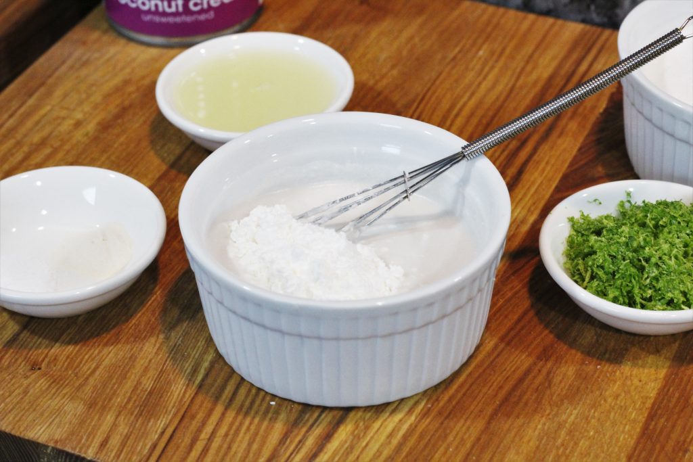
Query: Not the length, the width: how wide is the small white bowl at <345, 328>? Report lengths in cm. Format: JSON
Result: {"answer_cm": 10.2}
Query: What's the camera depth reading for the white powder in small bowl at <307, 259>? Report lengths in cm. Format: JSON
Result: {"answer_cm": 41.3}
Query: Compute the real length of the white ceramic bowl rim at <339, 306>. Report lengths in cm. Format: JSON
Result: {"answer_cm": 9.8}
Query: I'm curious how long the pale yellow liquid in bowl at <254, 89> is. Report lengths in cm. Format: JSON
Result: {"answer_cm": 6.5}
Query: How long is the white powder in small bowl at <307, 259>, as best you can tell? Report lengths in cm. Format: JSON
Result: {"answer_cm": 5.5}
Query: Check the length of the white bowl at edge at <246, 44>. Report lengths in cm. Format: JSON
Result: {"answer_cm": 7.7}
